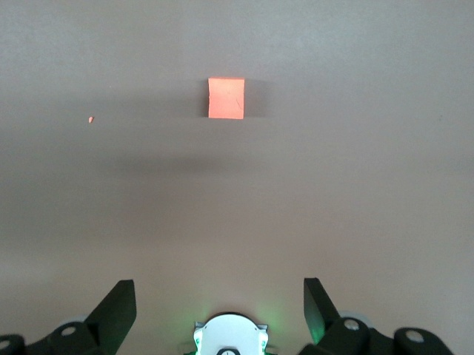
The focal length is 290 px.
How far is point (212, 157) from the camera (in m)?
0.561
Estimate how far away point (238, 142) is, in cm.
54.8
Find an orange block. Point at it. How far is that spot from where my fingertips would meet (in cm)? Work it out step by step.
Where the fingertips would meet: at (220, 282), depth ~ 16.4 cm
Orange block: at (226, 90), depth ~ 48.8 cm
Ahead = object depth - fingertip depth = 48.8 - 16.4 = 32.4 cm
Right of the fingertips ~ -1.1 cm
Down from the fingertips ~ -21.0 cm
Straight-line distance = sqrt(ahead**2 + right**2 + down**2) = sqrt(32.4**2 + (-1.1)**2 + (-21.0)**2) = 38.6 cm
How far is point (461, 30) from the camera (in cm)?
46.5
